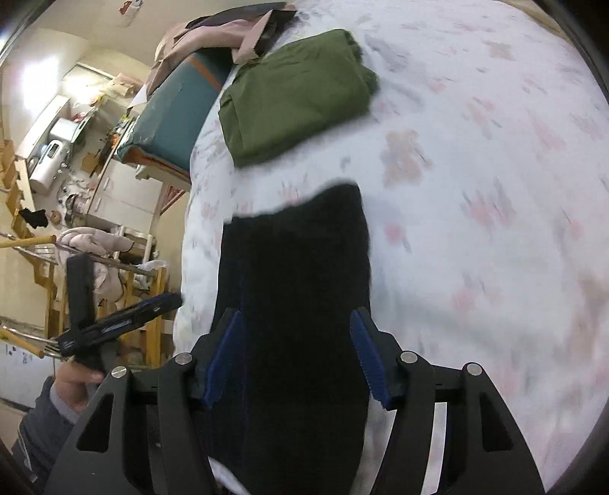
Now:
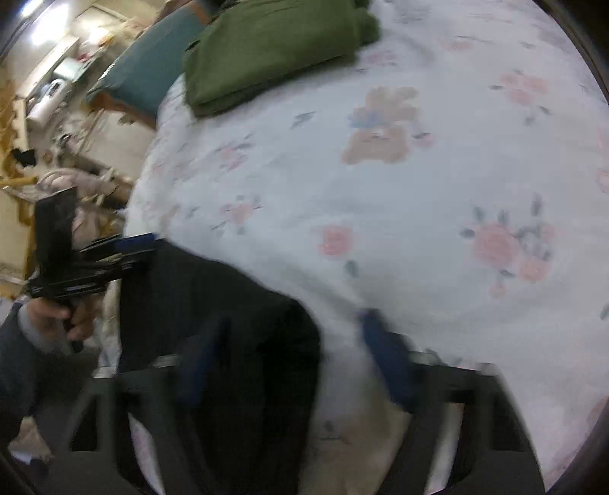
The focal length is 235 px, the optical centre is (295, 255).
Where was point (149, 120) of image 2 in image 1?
[180, 172]
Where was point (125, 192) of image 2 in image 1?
[138, 248]
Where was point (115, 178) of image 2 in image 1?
[128, 235]
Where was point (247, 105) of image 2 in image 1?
[291, 153]
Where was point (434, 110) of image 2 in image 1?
[430, 144]
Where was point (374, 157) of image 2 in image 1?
[403, 180]
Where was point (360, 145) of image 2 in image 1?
[392, 174]
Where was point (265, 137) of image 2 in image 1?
[320, 177]
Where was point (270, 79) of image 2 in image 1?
[307, 130]
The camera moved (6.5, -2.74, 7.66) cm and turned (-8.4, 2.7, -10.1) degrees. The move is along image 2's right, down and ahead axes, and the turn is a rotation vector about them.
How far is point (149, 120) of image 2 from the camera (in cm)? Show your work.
Same point in image 1: (180, 172)
Lens distortion: too large to triangulate
Estimated depth ~ 39.3 cm
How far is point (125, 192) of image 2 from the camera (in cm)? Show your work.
Same point in image 1: (138, 248)
Lens distortion: too large to triangulate
Estimated depth ~ 173.4 cm
